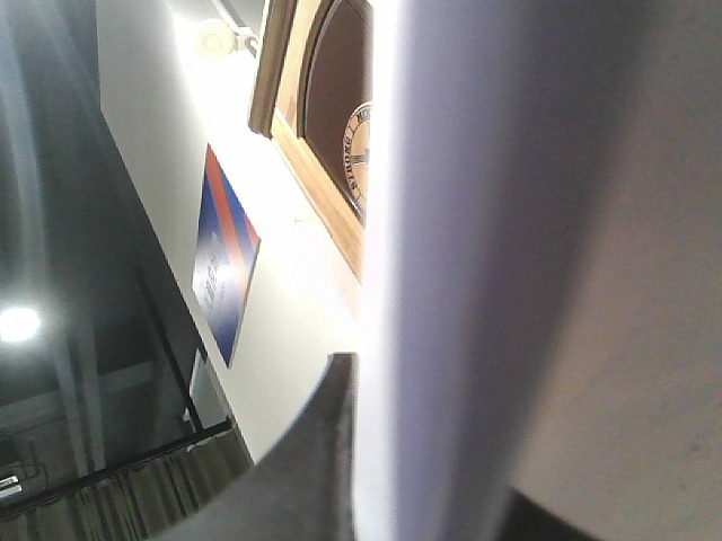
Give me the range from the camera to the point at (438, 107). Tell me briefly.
Roughly 7.2cm.

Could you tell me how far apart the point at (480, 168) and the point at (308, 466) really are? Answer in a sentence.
The distance is about 4.7cm.

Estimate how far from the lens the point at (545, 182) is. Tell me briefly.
Looks like 7.9cm.

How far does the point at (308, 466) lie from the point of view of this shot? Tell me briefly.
7.4cm or so.

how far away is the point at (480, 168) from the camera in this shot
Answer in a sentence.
Its depth is about 8.0cm.

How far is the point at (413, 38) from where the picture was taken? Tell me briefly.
Close to 7.4cm.

